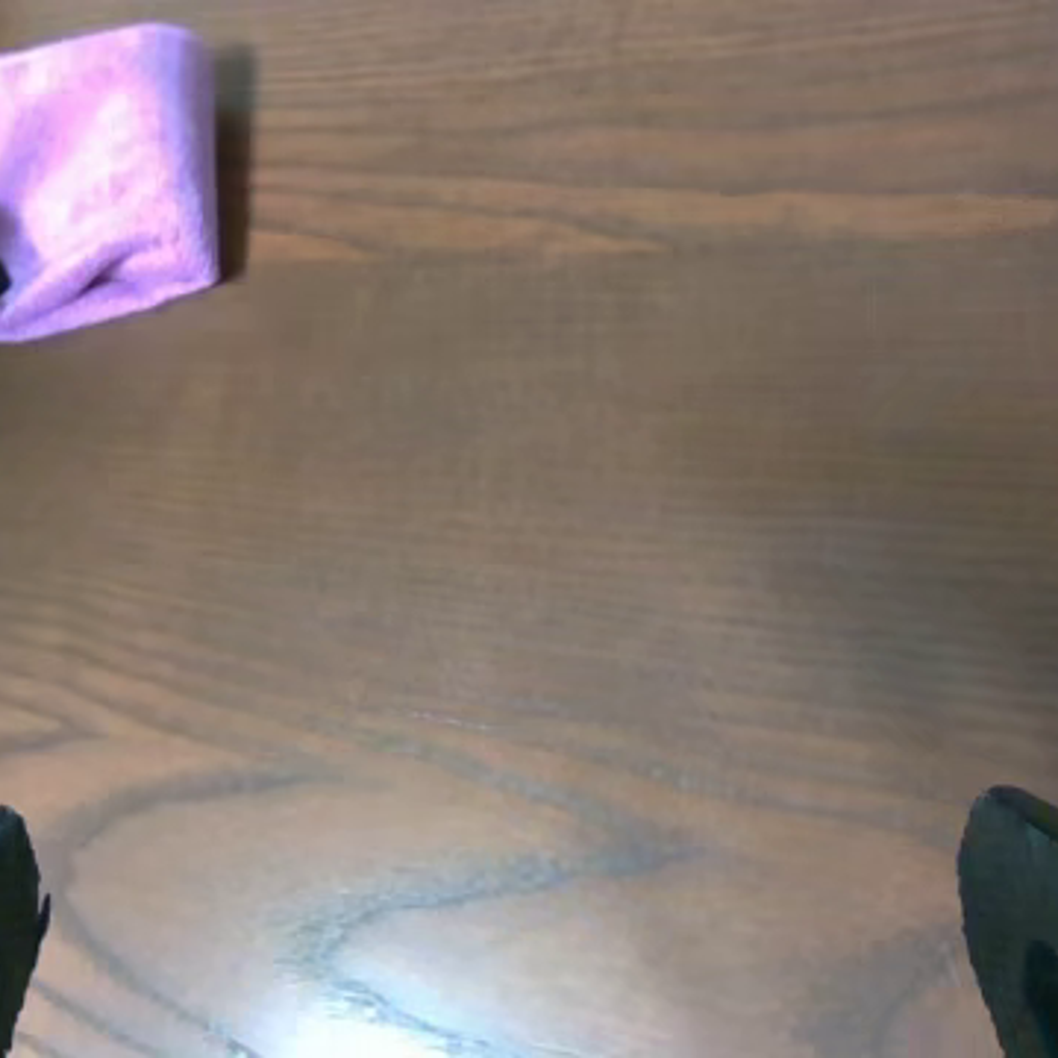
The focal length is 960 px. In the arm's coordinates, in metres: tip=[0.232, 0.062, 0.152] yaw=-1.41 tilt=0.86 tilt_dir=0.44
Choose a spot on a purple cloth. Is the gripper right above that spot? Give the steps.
Purple cloth: at (45, 166)
Going straight down, the gripper lands at: (679, 901)
Gap right in the picture ~ -0.212 m
Gap up in the picture ~ 0.259 m
Picture right, in the arm's axes = (cos(yaw), sin(yaw)) = (cos(-1.41), sin(-1.41)) = (0.160, -0.987)
Picture up, in the arm's axes = (-sin(yaw), cos(yaw)) = (0.987, 0.160)
Move = gap right * picture right + gap up * picture up = -0.212 * (0.160, -0.987) + 0.259 * (0.987, 0.160) = (0.222, 0.251) m
Goal = tip + move = (0.232, 0.062) + (0.222, 0.251) = (0.454, 0.313) m
Distance to move = sqrt(0.222**2 + 0.251**2) = 0.335 m
Lined up (within 0.02 m)? 0.335 >= 0.02, so no
